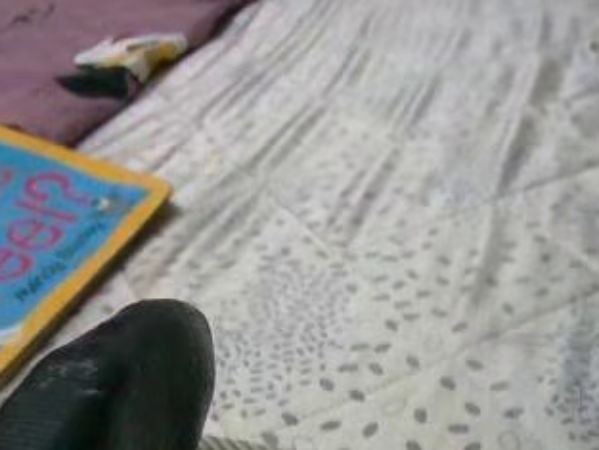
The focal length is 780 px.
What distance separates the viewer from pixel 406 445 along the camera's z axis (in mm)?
295

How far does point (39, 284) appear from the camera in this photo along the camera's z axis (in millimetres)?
399

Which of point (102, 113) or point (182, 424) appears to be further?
point (102, 113)

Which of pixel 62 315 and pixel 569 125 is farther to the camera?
pixel 569 125

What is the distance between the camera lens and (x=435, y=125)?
53.9cm

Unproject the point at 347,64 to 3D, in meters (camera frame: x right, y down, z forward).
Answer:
(0.040, -0.130, 0.654)

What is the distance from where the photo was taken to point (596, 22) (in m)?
0.702

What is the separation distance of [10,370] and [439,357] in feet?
0.620

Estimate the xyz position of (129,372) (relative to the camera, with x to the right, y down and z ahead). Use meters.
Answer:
(-0.016, 0.015, 0.078)

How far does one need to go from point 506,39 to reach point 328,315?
405 millimetres

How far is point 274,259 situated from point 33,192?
142 millimetres

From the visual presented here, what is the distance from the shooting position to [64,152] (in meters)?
0.488

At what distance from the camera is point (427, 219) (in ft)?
1.425

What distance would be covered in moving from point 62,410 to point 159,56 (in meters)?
0.620

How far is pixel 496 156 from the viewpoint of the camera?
491 millimetres

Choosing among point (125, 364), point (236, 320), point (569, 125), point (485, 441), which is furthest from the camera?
point (569, 125)

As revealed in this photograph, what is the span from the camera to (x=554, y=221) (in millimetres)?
420

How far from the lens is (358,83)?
61.6 cm

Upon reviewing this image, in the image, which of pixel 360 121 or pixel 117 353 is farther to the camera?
pixel 360 121

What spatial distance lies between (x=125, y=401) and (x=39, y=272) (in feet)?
1.146

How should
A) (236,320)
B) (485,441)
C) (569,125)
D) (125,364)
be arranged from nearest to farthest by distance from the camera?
(125,364)
(485,441)
(236,320)
(569,125)

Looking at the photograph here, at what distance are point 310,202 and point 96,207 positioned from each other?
11.8cm

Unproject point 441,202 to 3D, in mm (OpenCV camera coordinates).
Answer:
(82, -13, 450)
